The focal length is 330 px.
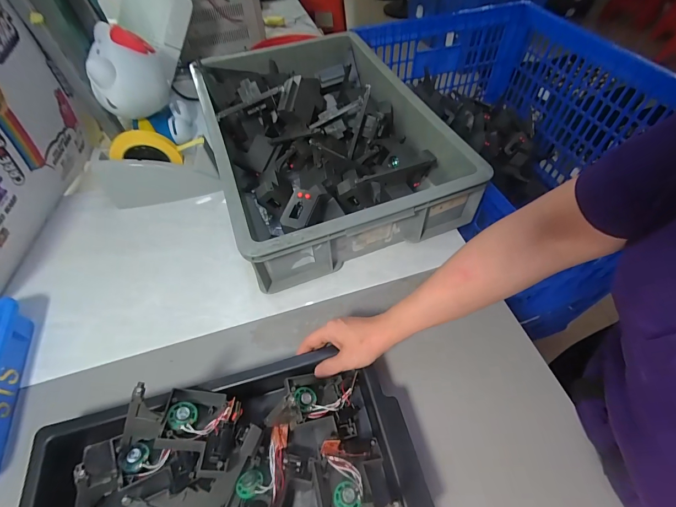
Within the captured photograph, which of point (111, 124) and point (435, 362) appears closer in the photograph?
point (435, 362)

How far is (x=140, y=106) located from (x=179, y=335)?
1.697ft

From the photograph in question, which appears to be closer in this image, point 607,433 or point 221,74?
point 607,433

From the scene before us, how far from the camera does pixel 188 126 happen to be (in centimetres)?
82.1

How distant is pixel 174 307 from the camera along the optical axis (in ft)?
1.778

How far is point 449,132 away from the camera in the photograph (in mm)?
578

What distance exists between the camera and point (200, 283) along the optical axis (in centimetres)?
56.5

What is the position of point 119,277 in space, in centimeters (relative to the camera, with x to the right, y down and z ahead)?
(-37.3, 4.1, 57.7)

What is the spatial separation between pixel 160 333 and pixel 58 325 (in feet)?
0.556

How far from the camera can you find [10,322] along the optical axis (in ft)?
1.608

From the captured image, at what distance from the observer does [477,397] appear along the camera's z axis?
43.8cm

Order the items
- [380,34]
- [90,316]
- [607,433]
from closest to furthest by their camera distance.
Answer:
[607,433], [90,316], [380,34]

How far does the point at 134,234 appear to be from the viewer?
636 mm

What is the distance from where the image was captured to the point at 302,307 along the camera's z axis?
0.531 meters

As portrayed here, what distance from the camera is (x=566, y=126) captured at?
102.8 centimetres

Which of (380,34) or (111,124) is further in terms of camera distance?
(380,34)

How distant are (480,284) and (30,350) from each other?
0.657 m

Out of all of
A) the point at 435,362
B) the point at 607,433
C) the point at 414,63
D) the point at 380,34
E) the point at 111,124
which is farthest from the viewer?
the point at 414,63

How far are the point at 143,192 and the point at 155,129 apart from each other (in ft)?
0.589

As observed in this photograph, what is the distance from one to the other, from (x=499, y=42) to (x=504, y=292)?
114.4 cm

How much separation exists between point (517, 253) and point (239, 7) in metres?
1.151

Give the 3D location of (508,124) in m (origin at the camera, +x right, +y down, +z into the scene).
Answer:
(0.615, -0.464, 1.159)

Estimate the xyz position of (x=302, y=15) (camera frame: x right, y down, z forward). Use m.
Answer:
(-0.132, -0.900, 1.240)
